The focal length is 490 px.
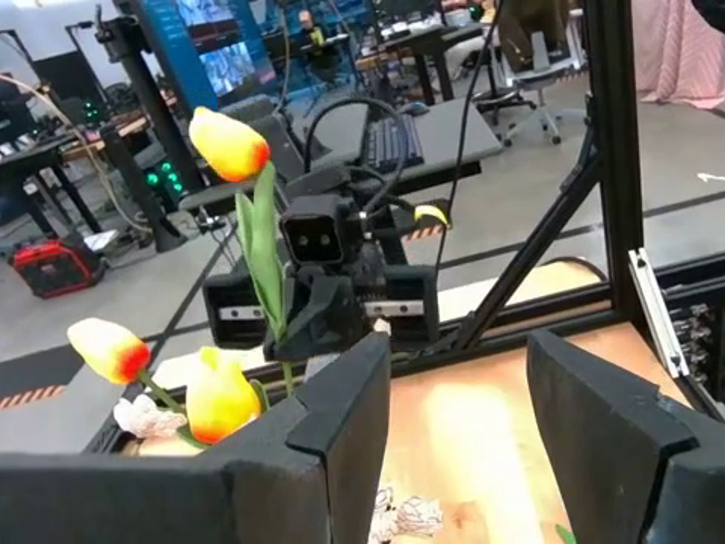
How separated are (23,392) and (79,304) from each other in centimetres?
99.1

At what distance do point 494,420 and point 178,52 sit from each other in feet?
3.16

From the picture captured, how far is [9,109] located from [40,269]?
1.20 metres

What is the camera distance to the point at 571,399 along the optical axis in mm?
81

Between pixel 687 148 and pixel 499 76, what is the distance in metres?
1.46

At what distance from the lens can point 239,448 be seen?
6.3cm

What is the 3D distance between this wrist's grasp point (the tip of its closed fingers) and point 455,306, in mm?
648

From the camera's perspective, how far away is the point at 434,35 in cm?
338.6

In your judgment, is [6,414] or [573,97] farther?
[573,97]

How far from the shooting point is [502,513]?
453mm

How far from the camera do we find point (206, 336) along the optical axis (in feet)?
8.93

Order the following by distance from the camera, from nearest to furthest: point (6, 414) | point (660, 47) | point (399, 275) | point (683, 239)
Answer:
point (399, 275), point (683, 239), point (6, 414), point (660, 47)

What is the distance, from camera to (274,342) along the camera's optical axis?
32.6 cm

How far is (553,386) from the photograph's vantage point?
0.09m

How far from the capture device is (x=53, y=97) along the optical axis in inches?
154.13

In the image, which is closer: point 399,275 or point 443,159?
point 399,275

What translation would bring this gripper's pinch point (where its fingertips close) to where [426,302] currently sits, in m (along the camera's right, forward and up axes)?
(0.026, 0.254, -0.003)

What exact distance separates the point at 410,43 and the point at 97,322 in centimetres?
355.0

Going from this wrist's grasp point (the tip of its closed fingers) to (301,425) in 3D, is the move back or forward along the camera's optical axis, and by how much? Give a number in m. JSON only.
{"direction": "back", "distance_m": 0.041}

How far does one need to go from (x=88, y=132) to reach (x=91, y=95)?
0.29 meters

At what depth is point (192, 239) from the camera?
13.642ft

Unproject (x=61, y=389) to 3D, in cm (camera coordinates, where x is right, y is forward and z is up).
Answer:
(-156.1, 270.6, -61.2)

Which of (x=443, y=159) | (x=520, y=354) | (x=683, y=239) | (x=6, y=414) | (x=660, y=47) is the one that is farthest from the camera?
(x=660, y=47)

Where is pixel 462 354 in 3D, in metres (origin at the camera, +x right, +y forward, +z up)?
(0.136, 0.646, -0.110)

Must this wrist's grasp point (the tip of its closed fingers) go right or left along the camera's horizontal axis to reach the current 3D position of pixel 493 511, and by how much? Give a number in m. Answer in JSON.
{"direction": "right", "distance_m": 0.104}

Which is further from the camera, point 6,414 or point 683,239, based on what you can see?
point 6,414

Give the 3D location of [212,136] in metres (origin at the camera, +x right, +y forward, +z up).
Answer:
(-0.084, 0.288, 0.077)
